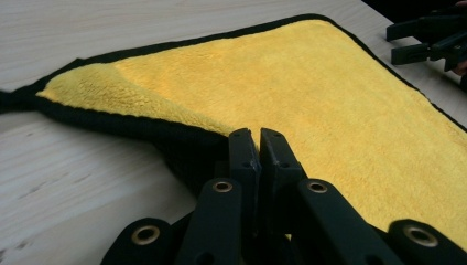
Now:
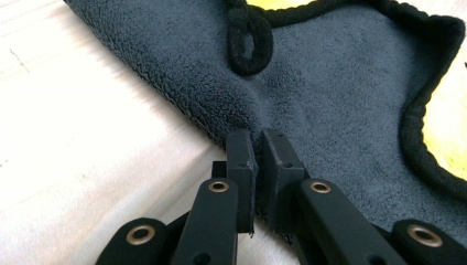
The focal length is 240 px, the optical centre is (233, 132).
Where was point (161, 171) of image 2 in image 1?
hidden
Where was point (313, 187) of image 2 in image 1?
on the gripper
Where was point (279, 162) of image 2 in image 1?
on the gripper
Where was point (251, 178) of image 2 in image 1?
on the gripper
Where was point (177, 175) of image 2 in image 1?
hidden
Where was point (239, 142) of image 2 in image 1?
on the gripper
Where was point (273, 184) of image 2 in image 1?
on the gripper
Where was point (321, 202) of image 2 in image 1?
on the gripper
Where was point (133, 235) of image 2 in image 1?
on the gripper
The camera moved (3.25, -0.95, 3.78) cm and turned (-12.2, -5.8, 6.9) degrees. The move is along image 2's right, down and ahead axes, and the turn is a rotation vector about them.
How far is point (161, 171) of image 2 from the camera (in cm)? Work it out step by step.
Same point in image 1: hidden, so can't triangulate
Depth ≈ 10.9 cm
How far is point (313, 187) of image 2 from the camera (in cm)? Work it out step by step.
Same point in image 1: it moves with the camera, so can't triangulate
Depth ≈ 7.0 cm
